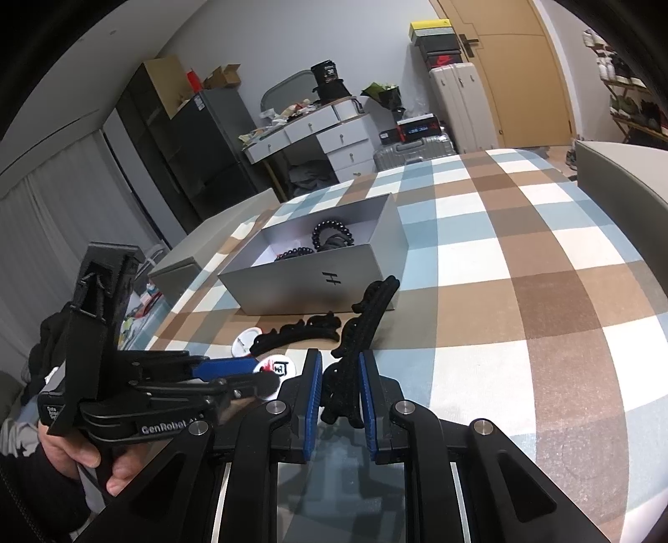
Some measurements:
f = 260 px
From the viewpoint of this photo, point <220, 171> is 190.9 cm away.
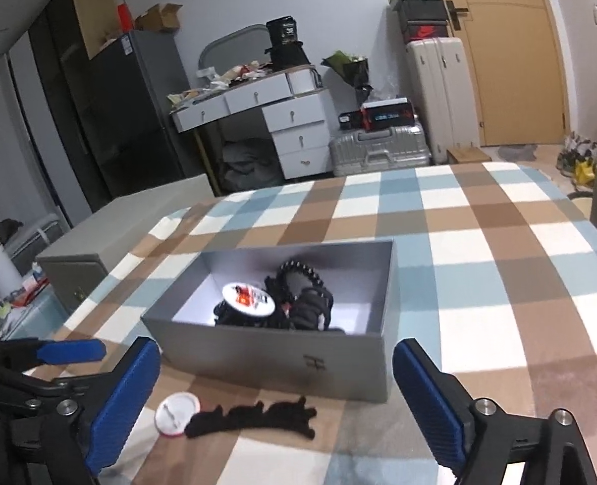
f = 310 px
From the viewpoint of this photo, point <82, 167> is 230.0 cm away.
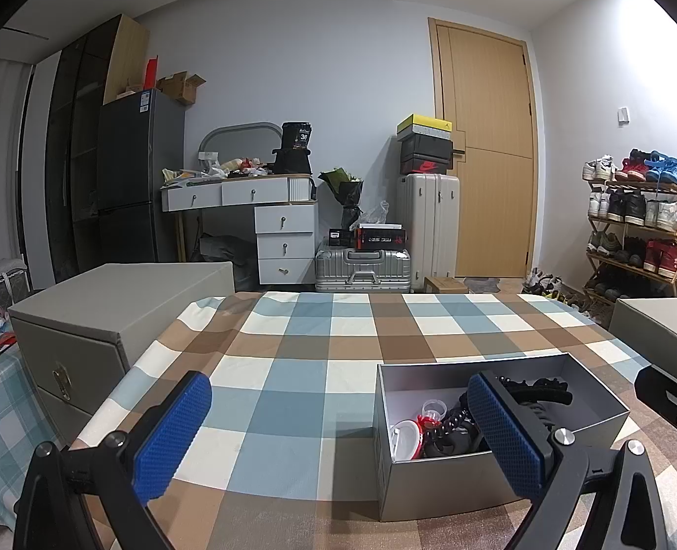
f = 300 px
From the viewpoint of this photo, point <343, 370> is 32.2 cm away.
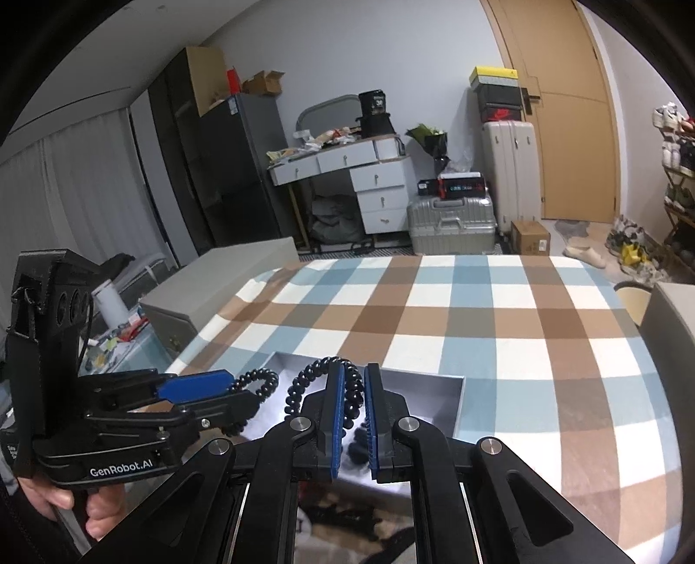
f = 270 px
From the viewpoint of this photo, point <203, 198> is 216.0 cm away.
